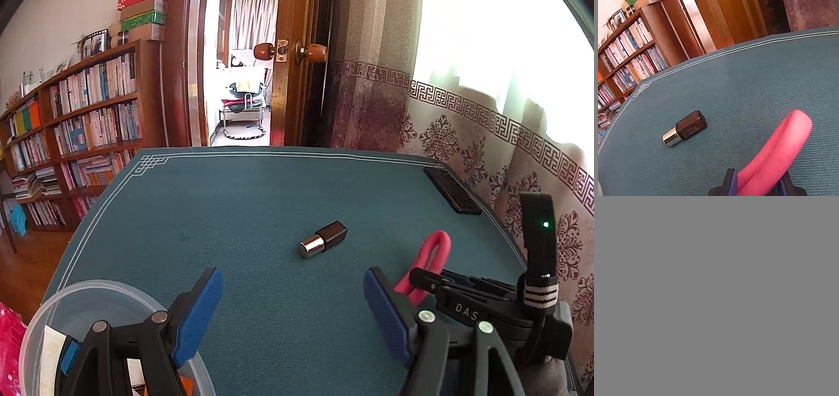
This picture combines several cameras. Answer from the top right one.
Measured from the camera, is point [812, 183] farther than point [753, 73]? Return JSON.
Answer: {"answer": false}
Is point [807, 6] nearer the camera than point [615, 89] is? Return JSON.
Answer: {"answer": true}
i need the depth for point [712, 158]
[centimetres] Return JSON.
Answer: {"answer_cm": 16.6}
